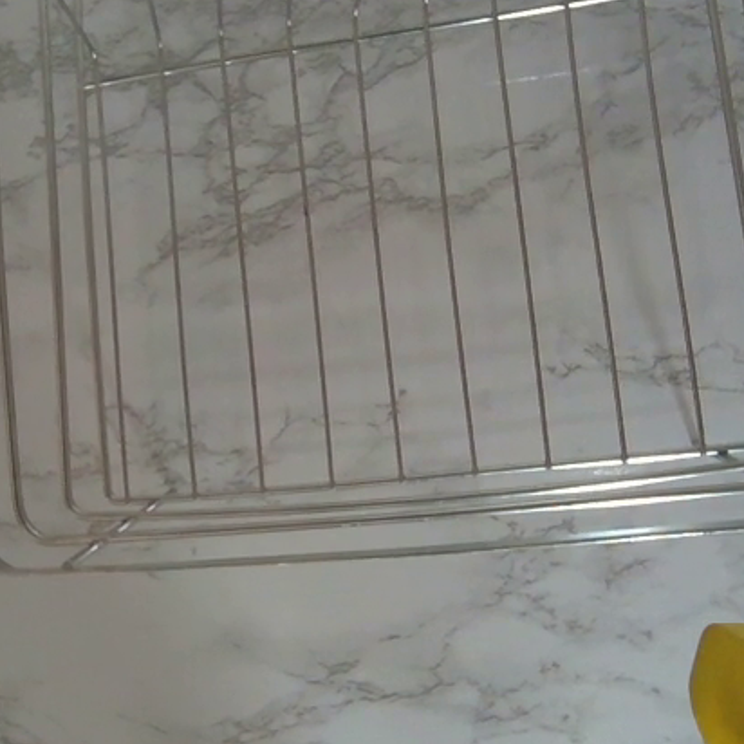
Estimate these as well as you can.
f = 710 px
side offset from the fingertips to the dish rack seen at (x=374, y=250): right 1.5 cm
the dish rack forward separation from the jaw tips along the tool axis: 25.7 cm
